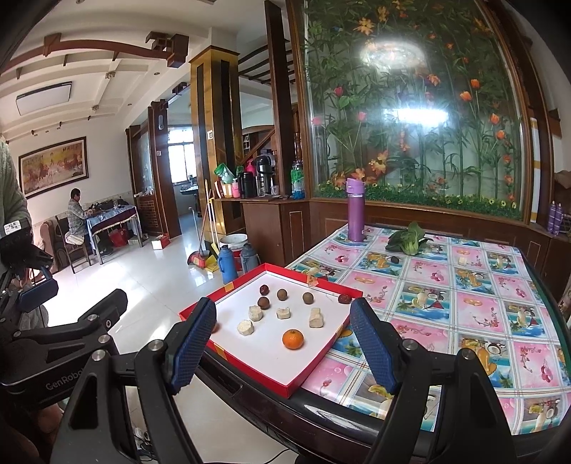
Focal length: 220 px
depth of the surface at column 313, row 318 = 36 centimeters
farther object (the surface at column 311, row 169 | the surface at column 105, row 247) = the surface at column 105, row 247
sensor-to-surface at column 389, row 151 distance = 134 centimeters
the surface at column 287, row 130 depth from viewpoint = 173 centimeters
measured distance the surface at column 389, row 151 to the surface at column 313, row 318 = 143 centimeters
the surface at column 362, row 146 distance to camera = 143 centimeters
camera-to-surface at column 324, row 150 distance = 162 centimeters
